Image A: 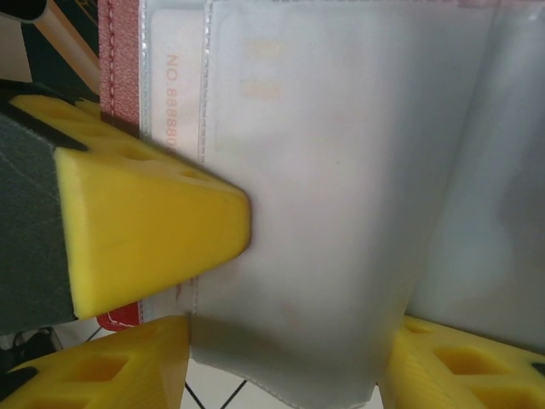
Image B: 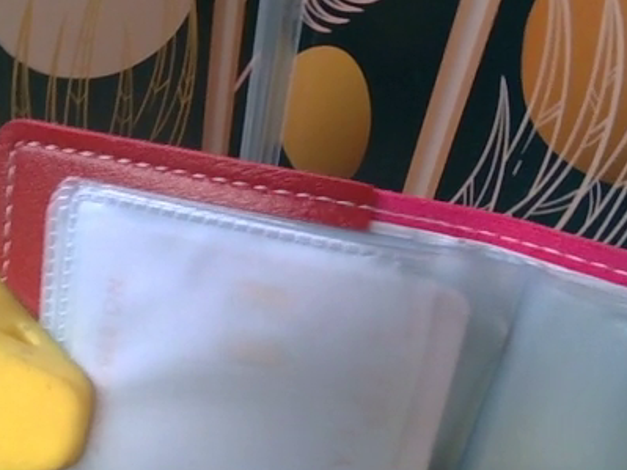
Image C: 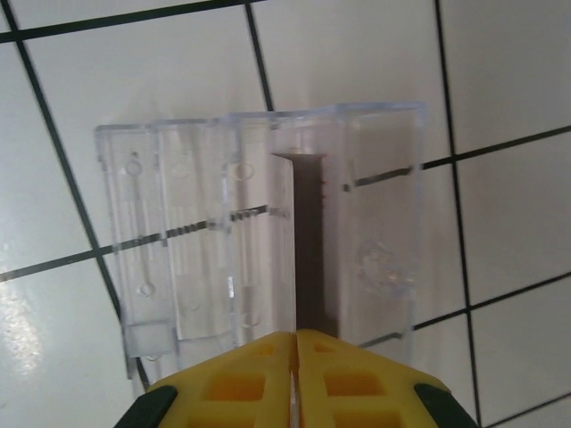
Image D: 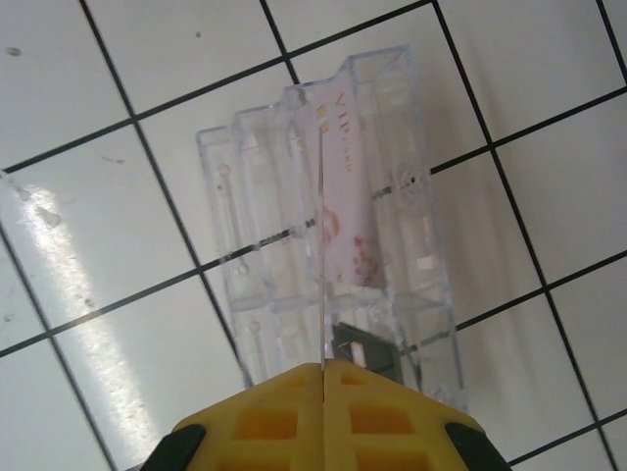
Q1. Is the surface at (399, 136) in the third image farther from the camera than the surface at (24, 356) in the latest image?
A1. no

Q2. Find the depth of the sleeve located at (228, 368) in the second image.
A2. 8.0 centimeters

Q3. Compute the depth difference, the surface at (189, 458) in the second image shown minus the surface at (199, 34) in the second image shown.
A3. -67.3 centimeters

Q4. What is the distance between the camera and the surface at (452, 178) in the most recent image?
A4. 24.6 centimeters

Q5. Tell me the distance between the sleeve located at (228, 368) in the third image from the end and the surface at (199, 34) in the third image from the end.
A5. 73.3 centimeters

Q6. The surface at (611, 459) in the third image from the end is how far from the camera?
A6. 7.7 centimeters

